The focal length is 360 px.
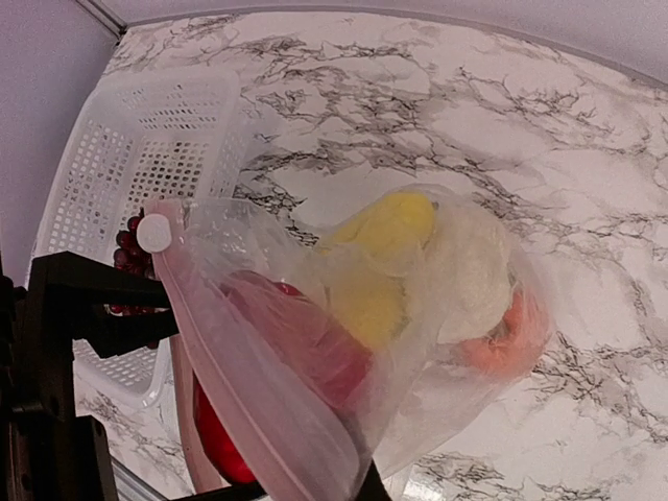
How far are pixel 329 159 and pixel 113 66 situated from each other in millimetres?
512

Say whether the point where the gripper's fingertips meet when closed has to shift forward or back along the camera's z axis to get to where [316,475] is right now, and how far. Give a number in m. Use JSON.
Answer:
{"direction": "back", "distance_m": 0.028}

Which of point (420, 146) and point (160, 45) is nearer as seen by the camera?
point (420, 146)

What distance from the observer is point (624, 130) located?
0.987 feet

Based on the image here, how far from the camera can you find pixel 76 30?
52.4cm

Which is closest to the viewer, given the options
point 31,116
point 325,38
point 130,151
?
point 325,38

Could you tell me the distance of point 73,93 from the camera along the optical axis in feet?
1.867

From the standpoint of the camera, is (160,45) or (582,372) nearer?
(582,372)

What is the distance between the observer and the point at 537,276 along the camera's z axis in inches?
12.15

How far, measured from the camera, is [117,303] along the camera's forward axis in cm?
13.4

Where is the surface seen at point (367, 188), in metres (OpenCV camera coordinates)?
(0.044, -0.062, 0.371)

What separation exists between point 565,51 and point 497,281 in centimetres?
31.5

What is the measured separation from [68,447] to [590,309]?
409mm

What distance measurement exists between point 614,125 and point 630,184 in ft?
0.237

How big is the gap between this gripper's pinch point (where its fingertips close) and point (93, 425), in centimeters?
11.2

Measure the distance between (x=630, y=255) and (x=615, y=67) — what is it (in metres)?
0.245

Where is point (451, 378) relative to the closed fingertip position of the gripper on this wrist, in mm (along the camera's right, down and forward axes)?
(108, 62, 193)

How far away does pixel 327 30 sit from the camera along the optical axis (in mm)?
426

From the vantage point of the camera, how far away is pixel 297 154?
40.0 centimetres

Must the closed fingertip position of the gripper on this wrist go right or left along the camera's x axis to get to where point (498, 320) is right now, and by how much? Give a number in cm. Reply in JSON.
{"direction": "right", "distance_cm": 15.1}

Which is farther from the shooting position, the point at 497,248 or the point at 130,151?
the point at 130,151

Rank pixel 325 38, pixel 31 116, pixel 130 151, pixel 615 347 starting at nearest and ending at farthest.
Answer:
pixel 615 347 < pixel 325 38 < pixel 130 151 < pixel 31 116

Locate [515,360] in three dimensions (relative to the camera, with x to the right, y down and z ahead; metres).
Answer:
(0.176, 0.105, 0.291)

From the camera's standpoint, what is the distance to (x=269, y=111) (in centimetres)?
42.3

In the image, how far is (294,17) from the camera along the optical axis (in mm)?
447

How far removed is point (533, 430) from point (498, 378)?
75mm

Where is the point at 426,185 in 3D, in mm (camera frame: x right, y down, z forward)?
(103, -64, 355)
